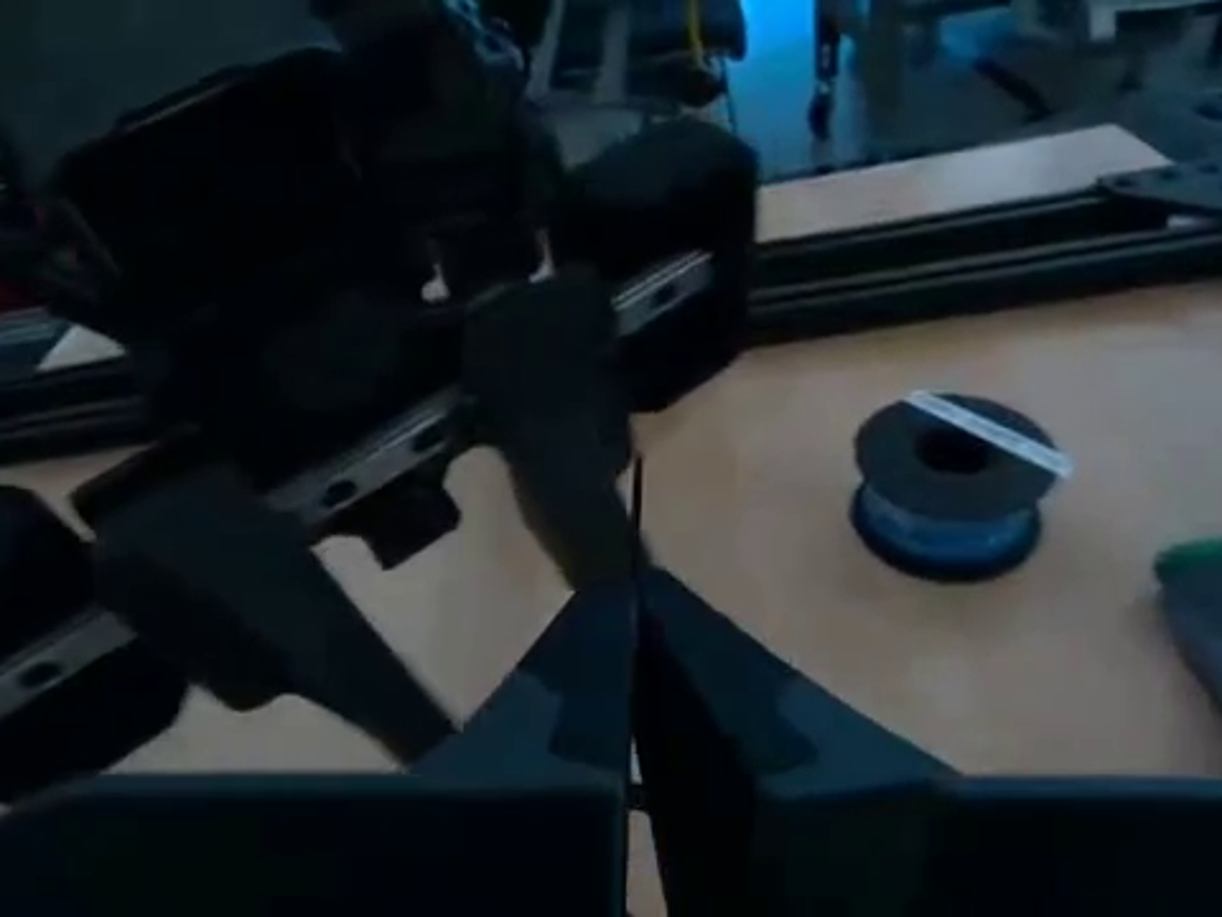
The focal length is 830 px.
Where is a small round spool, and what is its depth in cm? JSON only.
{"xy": [948, 495], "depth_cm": 28.5}
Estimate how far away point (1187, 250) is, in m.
0.387
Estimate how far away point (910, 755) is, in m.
0.061
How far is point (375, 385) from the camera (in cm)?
16.6
